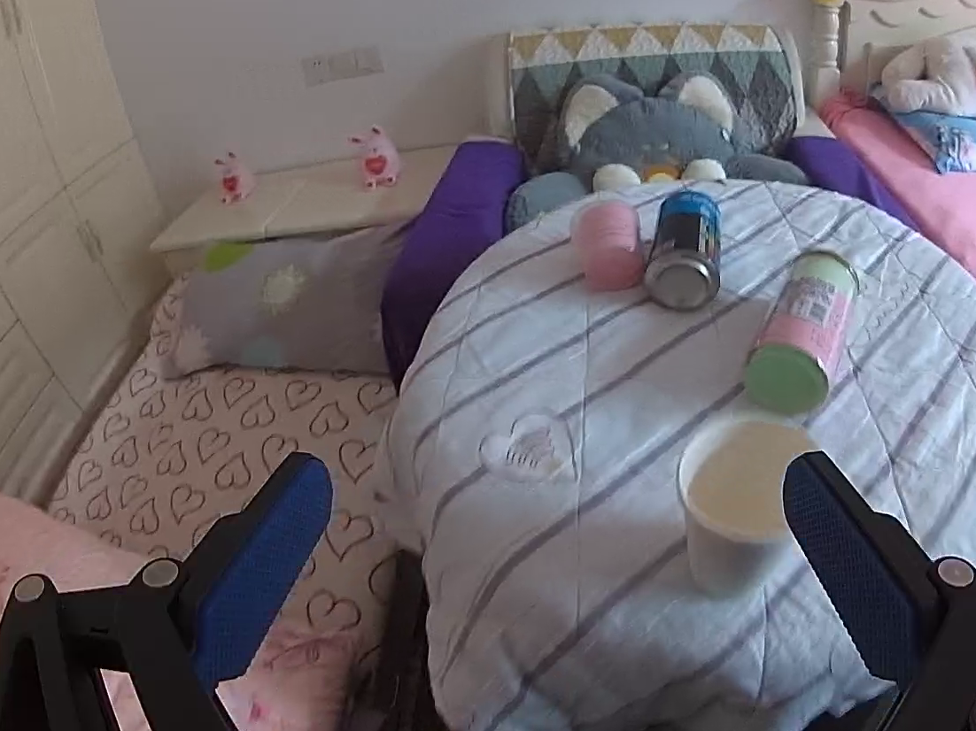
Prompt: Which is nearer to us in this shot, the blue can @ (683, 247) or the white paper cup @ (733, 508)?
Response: Of the two, the blue can @ (683, 247) and the white paper cup @ (733, 508), the one nearest the camera is the white paper cup.

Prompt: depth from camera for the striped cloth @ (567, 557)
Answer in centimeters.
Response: The distance between the lens and the striped cloth @ (567, 557) is 29.8 cm.

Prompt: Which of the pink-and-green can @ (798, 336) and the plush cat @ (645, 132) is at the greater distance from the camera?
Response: Checking the pink-and-green can @ (798, 336) against the plush cat @ (645, 132), the farther from the camera turns out to be the plush cat.

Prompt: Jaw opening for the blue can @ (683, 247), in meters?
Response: Edge to edge, the blue can @ (683, 247) spans 0.060 m.

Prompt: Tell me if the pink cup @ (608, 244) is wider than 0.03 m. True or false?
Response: True.

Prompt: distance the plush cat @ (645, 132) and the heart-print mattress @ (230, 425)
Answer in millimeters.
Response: From the plush cat @ (645, 132) to the heart-print mattress @ (230, 425) it is 1050 mm.

